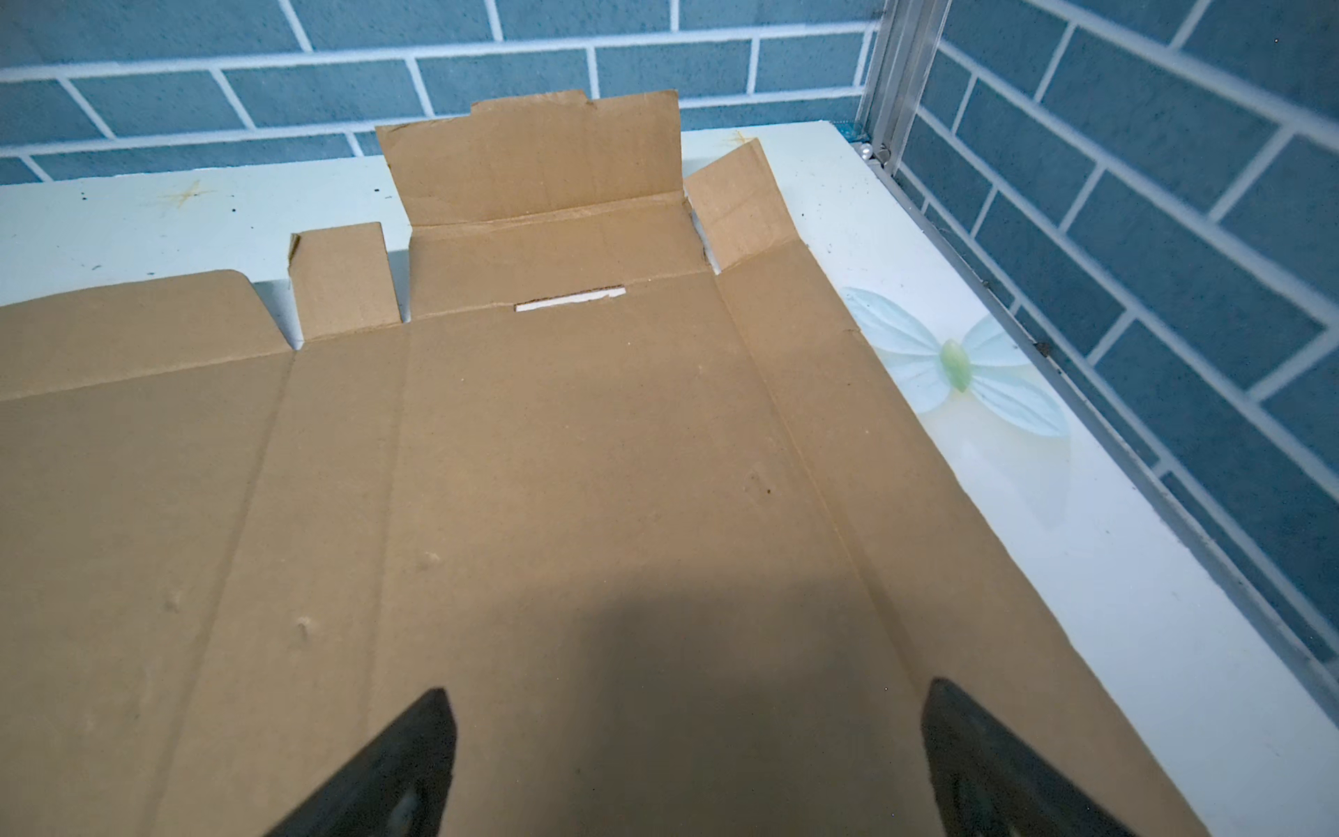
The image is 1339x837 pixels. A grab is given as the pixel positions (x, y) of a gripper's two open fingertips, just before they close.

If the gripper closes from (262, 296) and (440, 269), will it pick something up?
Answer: Yes

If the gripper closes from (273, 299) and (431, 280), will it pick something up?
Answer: Yes

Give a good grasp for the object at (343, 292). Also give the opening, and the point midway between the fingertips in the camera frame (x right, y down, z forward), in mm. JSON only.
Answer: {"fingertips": [[258, 300], [444, 279]], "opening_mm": 88, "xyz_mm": [-166, -71, 239]}

